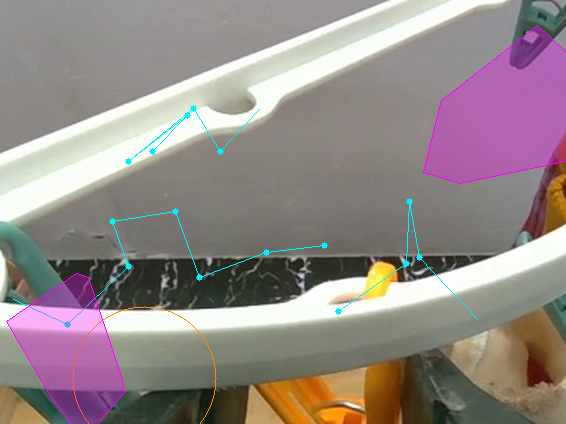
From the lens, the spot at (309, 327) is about 10.4 centimeters away.
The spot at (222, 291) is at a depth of 72.8 centimeters.
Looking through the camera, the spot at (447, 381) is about 10.4 centimeters away.
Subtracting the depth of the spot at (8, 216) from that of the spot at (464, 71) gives 45.6 centimeters.
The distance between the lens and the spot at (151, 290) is 74.6 centimeters.
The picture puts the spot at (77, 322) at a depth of 9.9 centimeters.
